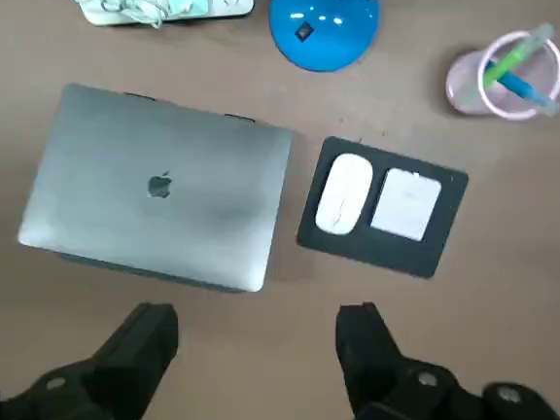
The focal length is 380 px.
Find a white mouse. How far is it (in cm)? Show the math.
Pixel: (343, 193)
Edge pixels: (331, 232), (358, 155)
Span in the image = √((358 − 331)² + (232 − 155)²) = 82 px
Real span ≈ 11.1 cm
Distance from the camera = focal length × real span ÷ span in the image = 380 × 11.1 ÷ 82 = 51.4 cm
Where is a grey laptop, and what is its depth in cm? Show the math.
Pixel: (157, 200)
Edge pixels: (41, 161), (277, 213)
Span in the image = √((277 − 41)² + (213 − 161)²) = 242 px
Real span ≈ 30.5 cm
Distance from the camera = focal length × real span ÷ span in the image = 380 × 30.5 ÷ 242 = 47.9 cm
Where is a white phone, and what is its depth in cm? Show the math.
Pixel: (405, 205)
Edge pixels: (396, 234), (416, 172)
Span in the image = √((416 − 396)² + (234 − 172)²) = 65 px
Real span ≈ 9.1 cm
Distance from the camera = focal length × real span ÷ span in the image = 380 × 9.1 ÷ 65 = 53.2 cm
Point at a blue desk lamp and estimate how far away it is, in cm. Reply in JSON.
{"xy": [323, 11], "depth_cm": 46.3}
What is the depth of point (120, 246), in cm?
45.8
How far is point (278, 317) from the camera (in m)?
0.566
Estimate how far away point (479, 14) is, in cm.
47.0
